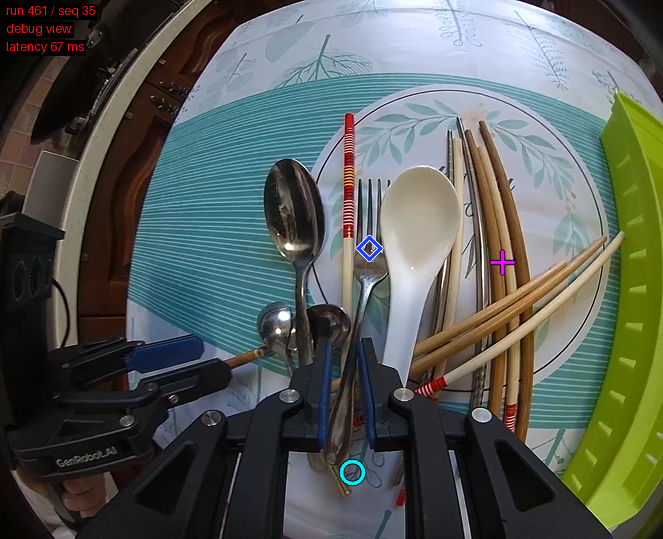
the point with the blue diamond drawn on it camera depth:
14 cm
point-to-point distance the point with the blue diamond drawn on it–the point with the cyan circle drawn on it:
14 cm
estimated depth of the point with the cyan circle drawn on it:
14 cm
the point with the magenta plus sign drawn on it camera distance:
11 cm
